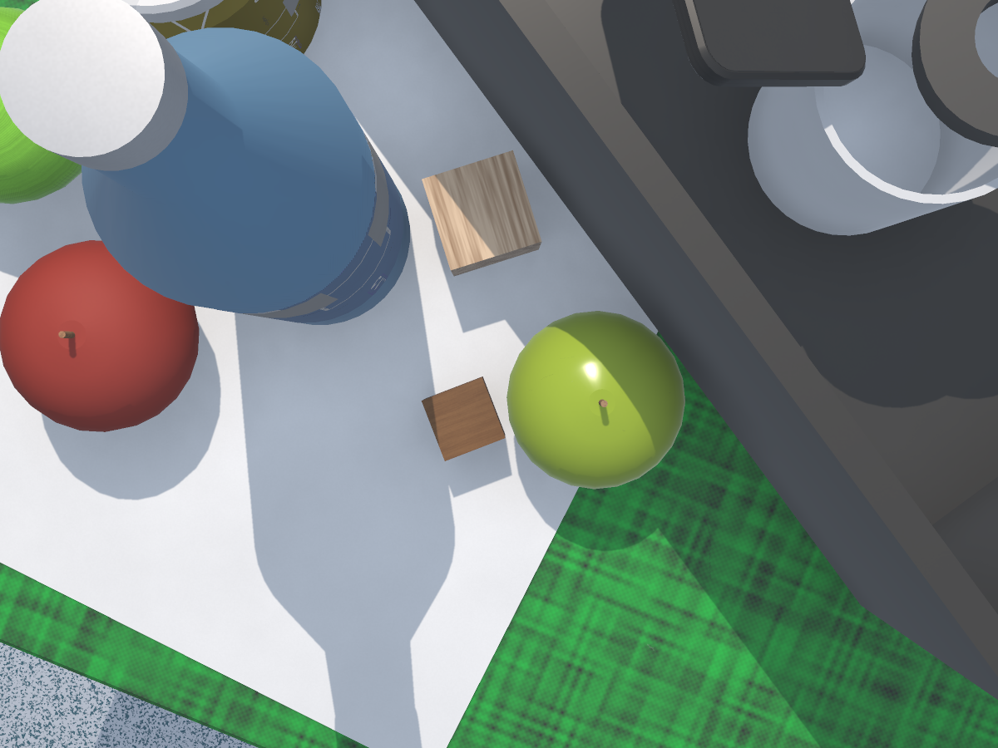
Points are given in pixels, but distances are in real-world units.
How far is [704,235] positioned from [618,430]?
0.125 metres

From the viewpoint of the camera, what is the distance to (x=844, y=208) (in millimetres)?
461

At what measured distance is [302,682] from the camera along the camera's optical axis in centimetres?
53.0

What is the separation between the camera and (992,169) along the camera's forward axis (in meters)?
0.438

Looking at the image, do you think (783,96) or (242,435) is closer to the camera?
(783,96)

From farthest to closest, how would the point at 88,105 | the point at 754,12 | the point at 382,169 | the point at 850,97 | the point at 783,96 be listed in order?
1. the point at 850,97
2. the point at 783,96
3. the point at 382,169
4. the point at 754,12
5. the point at 88,105

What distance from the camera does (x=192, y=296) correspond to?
13.21 inches

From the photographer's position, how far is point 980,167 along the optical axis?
45.6cm

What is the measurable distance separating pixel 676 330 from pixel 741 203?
7.9 cm

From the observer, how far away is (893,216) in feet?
1.488

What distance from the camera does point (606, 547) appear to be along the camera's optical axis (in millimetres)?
530

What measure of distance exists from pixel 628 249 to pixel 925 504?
0.181m

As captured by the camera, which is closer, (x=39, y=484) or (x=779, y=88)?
(x=779, y=88)

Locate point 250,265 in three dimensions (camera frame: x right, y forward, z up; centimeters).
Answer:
(-6.3, 32.2, 2.8)

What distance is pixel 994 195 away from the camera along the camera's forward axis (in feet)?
1.718

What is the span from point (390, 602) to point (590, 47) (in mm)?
246

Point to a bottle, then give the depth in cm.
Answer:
(210, 160), 27.2 cm

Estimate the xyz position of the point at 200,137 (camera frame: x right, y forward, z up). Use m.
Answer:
(-0.061, 0.259, 0.049)
